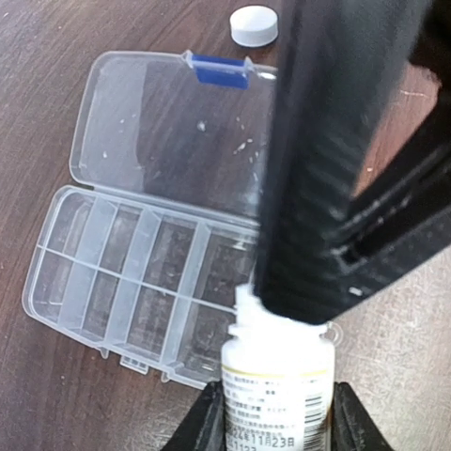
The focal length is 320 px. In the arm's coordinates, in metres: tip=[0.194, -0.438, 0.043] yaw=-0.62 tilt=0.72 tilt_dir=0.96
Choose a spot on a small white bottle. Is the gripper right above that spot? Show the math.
Small white bottle: at (277, 359)
Spot straight below the gripper: (277, 399)
Error right in the picture ~ 0.000 m
Error up in the picture ~ 0.015 m
Picture right, in the arm's axes = (cos(yaw), sin(yaw)) = (cos(-0.62), sin(-0.62)) = (0.814, -0.581)
Picture up, in the arm's axes = (-sin(yaw), cos(yaw)) = (0.581, 0.814)
Move = error right * picture right + error up * picture up = 0.000 * (0.814, -0.581) + 0.015 * (0.581, 0.814) = (0.009, 0.012) m
Goal = tip + move = (0.194, -0.438) + (0.009, 0.012) = (0.203, -0.426) m
Length of the move = sqrt(0.009**2 + 0.012**2) = 0.015 m
Lined up (within 0.02 m)? 0.015 < 0.02, so yes
